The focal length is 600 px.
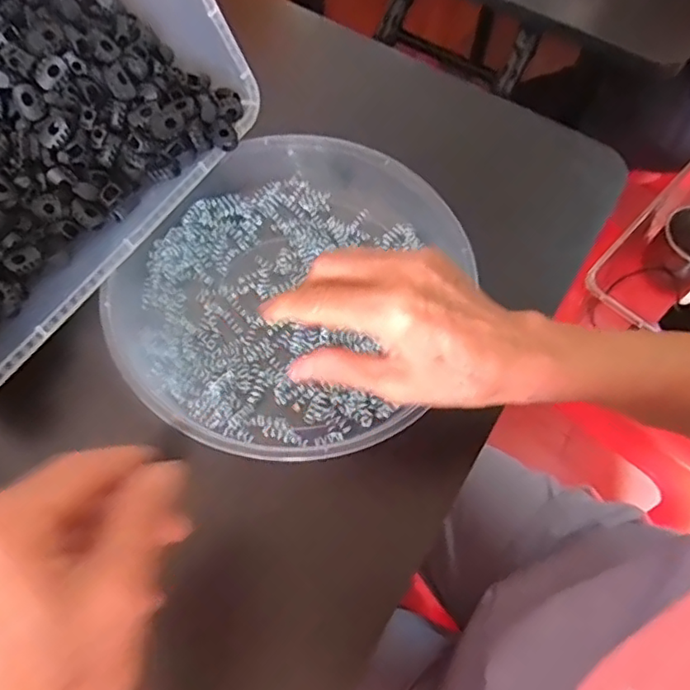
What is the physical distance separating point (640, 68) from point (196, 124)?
428 millimetres

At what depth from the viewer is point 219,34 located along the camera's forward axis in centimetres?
39.6

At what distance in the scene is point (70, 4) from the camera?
382mm

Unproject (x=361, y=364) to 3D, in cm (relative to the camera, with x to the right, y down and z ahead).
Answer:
(0.8, 1.0, 29.7)

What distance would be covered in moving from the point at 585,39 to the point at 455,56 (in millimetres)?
215

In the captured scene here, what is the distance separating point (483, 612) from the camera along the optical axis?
42.2 centimetres

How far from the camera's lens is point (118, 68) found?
0.384 meters

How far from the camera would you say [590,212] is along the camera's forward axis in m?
0.476

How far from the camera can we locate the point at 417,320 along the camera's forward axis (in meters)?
0.271

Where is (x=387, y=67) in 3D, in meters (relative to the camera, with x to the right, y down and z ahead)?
(0.039, -0.254, 0.545)

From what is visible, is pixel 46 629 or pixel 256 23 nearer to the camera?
pixel 46 629

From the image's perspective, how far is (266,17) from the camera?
564 mm

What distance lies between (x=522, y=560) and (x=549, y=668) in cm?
18.2

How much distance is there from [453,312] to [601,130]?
0.700m

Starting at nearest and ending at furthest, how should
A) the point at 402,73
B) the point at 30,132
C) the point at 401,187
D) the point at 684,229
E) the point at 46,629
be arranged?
the point at 46,629 < the point at 30,132 < the point at 401,187 < the point at 402,73 < the point at 684,229

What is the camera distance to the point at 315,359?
0.302 meters

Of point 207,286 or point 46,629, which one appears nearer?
point 46,629

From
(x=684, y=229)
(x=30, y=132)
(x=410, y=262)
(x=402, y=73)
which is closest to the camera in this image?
(x=410, y=262)

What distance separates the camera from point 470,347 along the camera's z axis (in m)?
0.284

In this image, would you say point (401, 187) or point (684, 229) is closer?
point (401, 187)

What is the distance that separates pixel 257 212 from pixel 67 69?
149 millimetres

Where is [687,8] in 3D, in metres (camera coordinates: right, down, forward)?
(0.322, -0.316, 0.559)

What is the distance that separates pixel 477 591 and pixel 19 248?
0.454m
